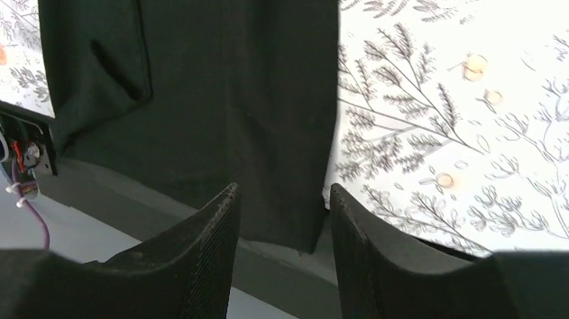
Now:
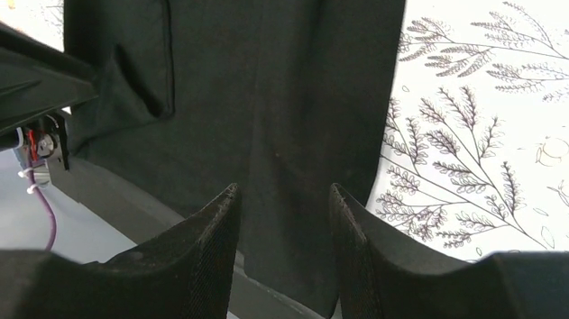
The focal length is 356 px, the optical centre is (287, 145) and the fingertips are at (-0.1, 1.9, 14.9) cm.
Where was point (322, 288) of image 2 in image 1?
[301, 225]
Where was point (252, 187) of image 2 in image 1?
[231, 150]
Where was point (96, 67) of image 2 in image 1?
[75, 64]
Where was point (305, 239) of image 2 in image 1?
[283, 187]
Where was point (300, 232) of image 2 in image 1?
[278, 182]
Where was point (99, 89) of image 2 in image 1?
[79, 85]
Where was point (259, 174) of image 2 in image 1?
[235, 136]
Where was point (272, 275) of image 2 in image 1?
[257, 225]
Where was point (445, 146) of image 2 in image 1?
[390, 79]
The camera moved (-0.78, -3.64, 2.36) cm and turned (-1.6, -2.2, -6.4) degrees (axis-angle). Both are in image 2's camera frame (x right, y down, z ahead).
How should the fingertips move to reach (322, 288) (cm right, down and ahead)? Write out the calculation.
Same point in image 1: (301, 225)
Lens distortion: small
Without the rotation = (301, 225) rotated by (1.6, 2.2, 6.4) degrees = (306, 217)
Shift in y = 217 − 288 = -71 px
Pixels from centre = 217 − 145 = 72 px
Depth = (focal length × move down − pixels from centre × move ahead) ÷ shift = (356 × (-3.64) − 72 × 2.36) ÷ (-71) = (-1295.84 − 169.92) ÷ (-71) = -1465.76 ÷ (-71) = 20.6 cm
Right of the camera = (x − centre x) × depth ÷ focal length = (322 − 287) × 20.6 ÷ 356 = 2.0 cm
Down from the camera = (y − centre y) × depth ÷ focal length = (288 − 145) × 20.6 ÷ 356 = 8.3 cm
From the fingertips = (right, down, depth) − fingertips = (2.0, 8.3, 20.6) − (-0.1, 1.9, 14.9) = (2.1, 6.4, 5.7) cm
Between the fingers? no
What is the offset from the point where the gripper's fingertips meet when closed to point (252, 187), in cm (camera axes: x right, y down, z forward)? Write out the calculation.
Same point in image 1: (231, 150)
Lens distortion: small
Without the rotation = (231, 150) rotated by (1.6, 2.2, 6.4) degrees = (245, 135)
Shift in y = 135 − 187 = -52 px
Pixels from centre = 135 − 145 = -10 px
Depth = (focal length × move down − pixels from centre × move ahead) ÷ shift = (356 × (-3.64) − (-10) × 2.36) ÷ (-52) = (-1295.84 − (-23.6)) ÷ (-52) = -1272.24 ÷ (-52) = 24.5 cm
Right of the camera = (x − centre x) × depth ÷ focal length = (252 − 287) × 24.5 ÷ 356 = -2.4 cm
Down from the camera = (y − centre y) × depth ÷ focal length = (187 − 145) × 24.5 ÷ 356 = 2.9 cm
From the fingertips = (right, down, depth) − fingertips = (-2.4, 2.9, 24.5) − (-0.1, 1.9, 14.9) = (-2.3, 1.0, 9.6) cm
Between the fingers? no
